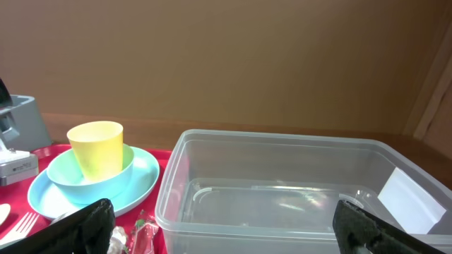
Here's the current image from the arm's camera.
The left/right displacement of the light-blue plate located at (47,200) relative to the tool tip is 25.1 cm to the left.
Projected onto the approach axis, the distance from the fingertips to the red tray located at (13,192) comes to 19.5 cm.
The left-right offset of the cup with respect to the end effector is 19.2 cm to the left.
To reach the red tray, the hand has to go left.
